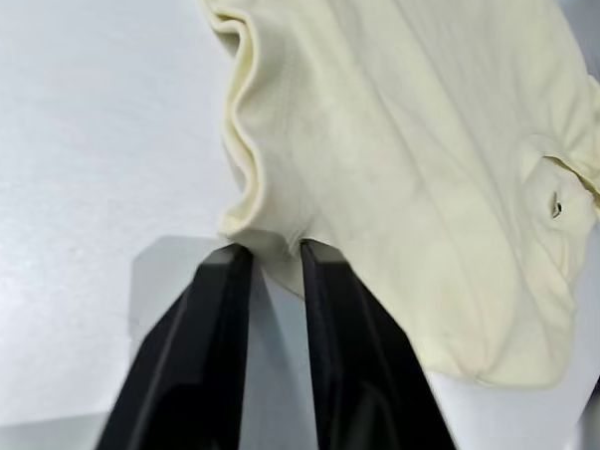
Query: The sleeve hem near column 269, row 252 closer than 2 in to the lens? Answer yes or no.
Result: no
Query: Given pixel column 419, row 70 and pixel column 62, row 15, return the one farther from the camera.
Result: My answer is pixel column 419, row 70.
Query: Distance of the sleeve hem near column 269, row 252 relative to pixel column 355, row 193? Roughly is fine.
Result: Roughly 2 in.
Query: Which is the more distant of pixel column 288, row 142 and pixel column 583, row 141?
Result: The farther one is pixel column 583, row 141.
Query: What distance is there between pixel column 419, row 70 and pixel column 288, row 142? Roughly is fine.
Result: approx 4 in
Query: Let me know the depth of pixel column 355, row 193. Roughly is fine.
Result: About 5 in.
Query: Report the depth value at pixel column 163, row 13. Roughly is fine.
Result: I'd say 4 in.
